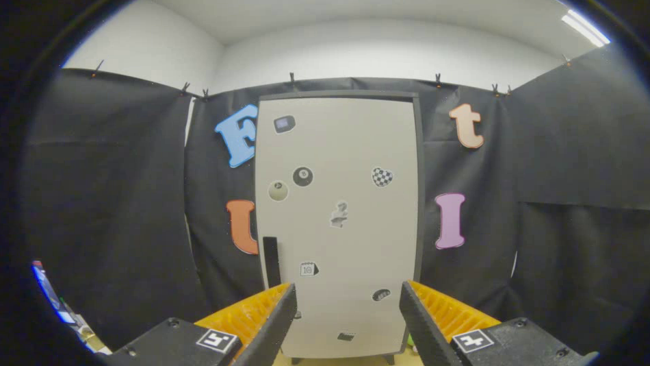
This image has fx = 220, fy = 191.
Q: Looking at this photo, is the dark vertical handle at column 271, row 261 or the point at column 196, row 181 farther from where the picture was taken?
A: The point at column 196, row 181, it's more distant.
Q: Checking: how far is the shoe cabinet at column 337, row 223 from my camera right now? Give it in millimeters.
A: 477 mm.
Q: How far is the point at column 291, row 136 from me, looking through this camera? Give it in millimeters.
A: Depth: 498 mm.
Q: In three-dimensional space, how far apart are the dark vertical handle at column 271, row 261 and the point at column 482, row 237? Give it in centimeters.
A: They're about 106.4 cm apart.
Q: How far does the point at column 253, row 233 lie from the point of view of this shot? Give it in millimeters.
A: Roughly 1087 mm from the viewpoint.
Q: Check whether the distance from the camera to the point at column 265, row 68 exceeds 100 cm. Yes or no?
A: Yes
